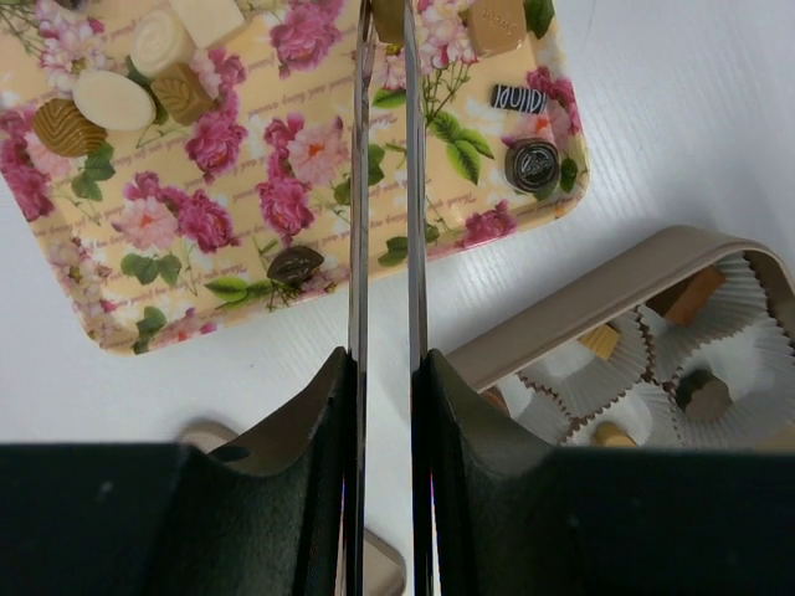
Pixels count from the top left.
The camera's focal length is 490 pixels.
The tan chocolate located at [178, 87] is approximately 2.1 centimetres in width.
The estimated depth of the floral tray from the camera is 27.7 centimetres.
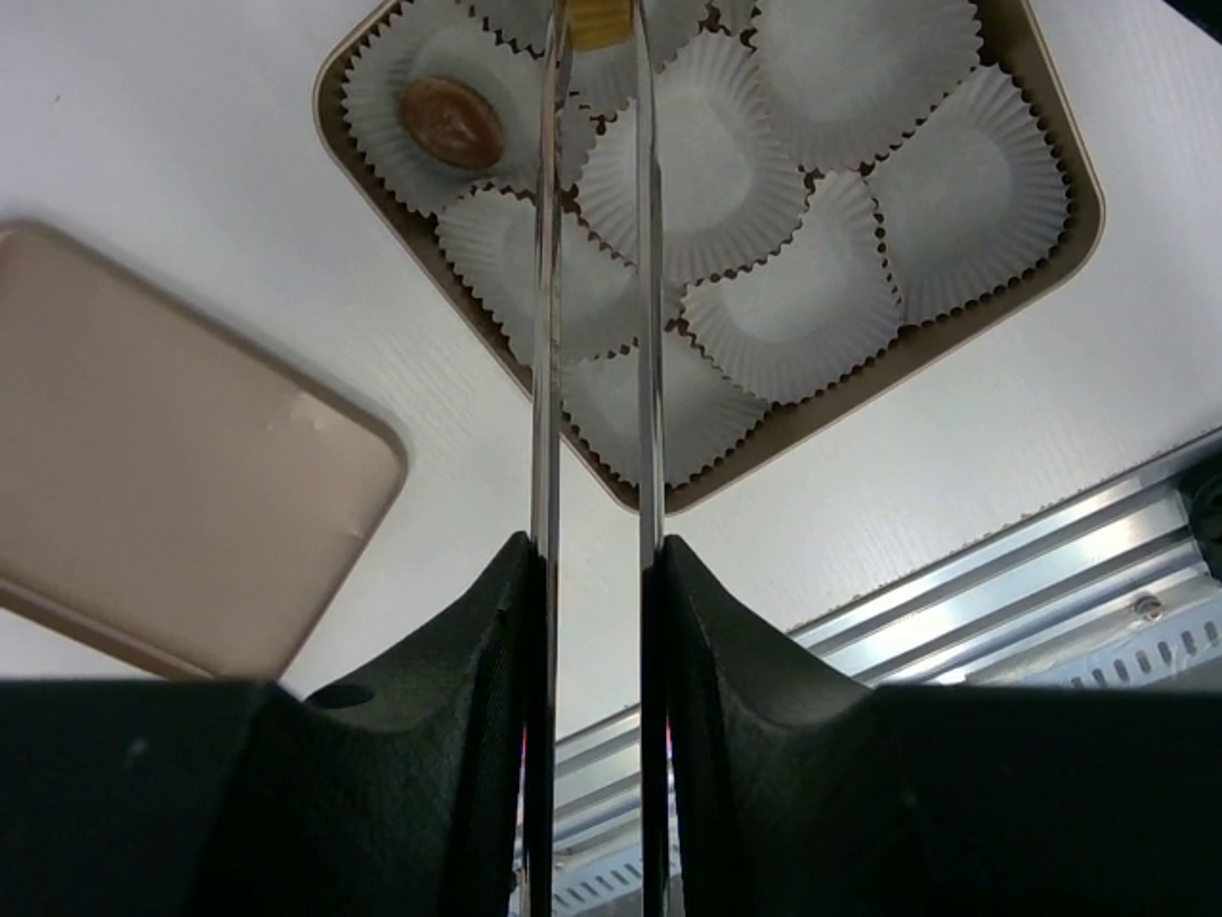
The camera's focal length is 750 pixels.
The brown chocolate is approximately 2.5 centimetres in width.
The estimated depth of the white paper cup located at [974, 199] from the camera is 26.7 centimetres.
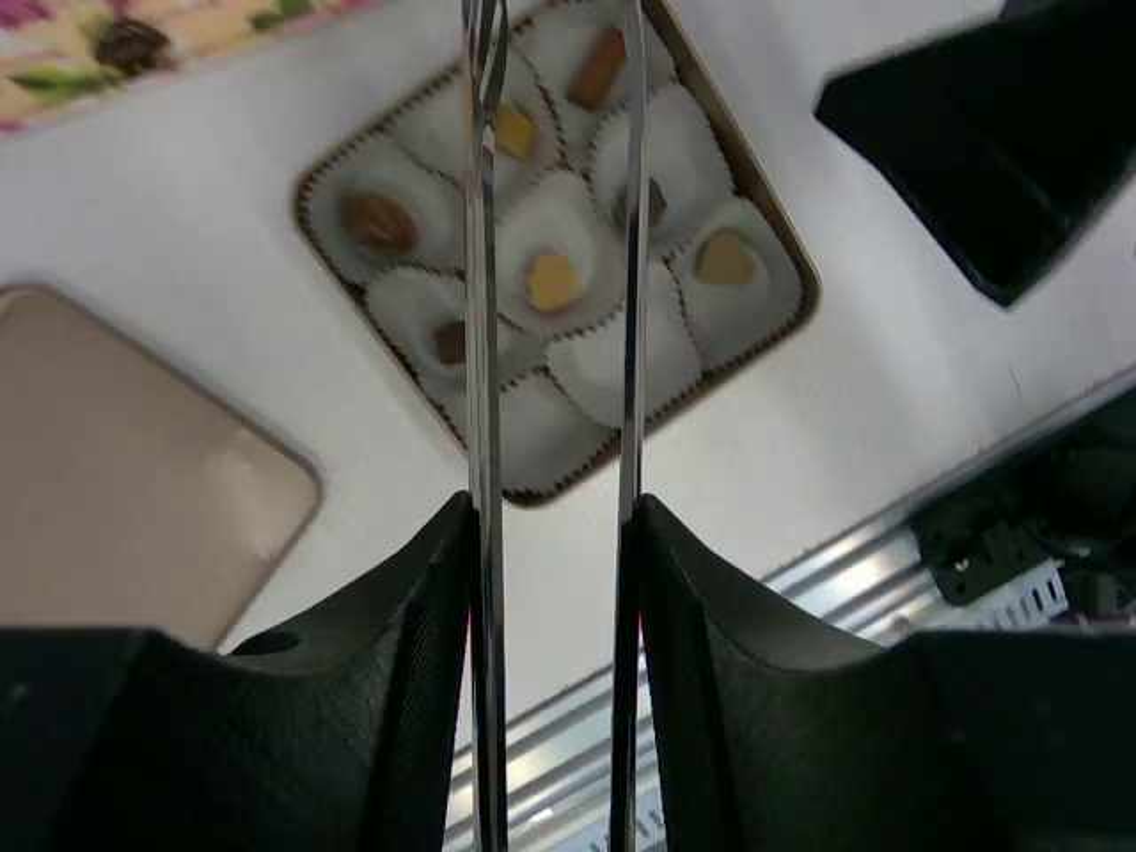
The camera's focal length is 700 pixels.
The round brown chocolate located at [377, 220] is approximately 2.3 centimetres in width.
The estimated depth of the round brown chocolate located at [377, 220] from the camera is 32.7 centimetres.
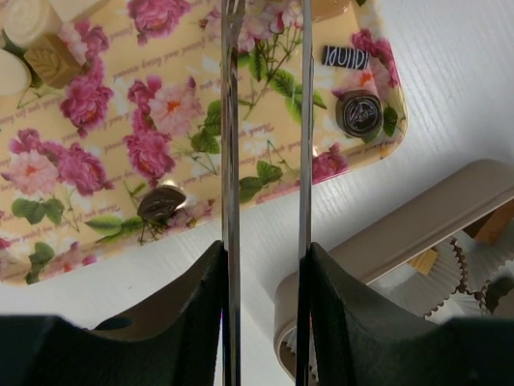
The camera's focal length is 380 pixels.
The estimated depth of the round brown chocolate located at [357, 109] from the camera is 22.0 centimetres.
